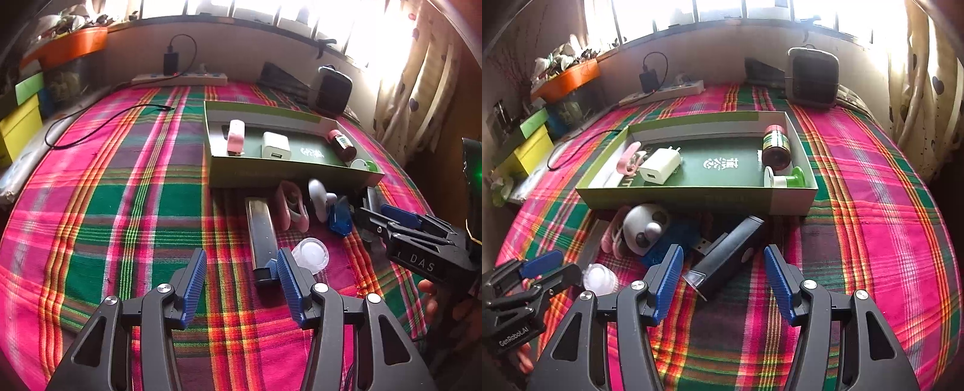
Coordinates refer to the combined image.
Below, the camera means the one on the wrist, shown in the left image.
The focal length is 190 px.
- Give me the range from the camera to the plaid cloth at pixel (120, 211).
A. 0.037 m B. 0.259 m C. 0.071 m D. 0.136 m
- D.
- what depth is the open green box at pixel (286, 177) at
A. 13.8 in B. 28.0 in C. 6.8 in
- C.
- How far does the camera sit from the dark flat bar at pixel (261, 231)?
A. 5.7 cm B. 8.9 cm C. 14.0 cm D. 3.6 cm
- C.
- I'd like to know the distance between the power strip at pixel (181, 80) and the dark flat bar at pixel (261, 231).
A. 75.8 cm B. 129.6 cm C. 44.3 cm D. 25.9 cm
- C.
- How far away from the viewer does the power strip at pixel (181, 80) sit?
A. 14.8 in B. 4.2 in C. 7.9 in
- A.
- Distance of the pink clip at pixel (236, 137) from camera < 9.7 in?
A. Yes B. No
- A.
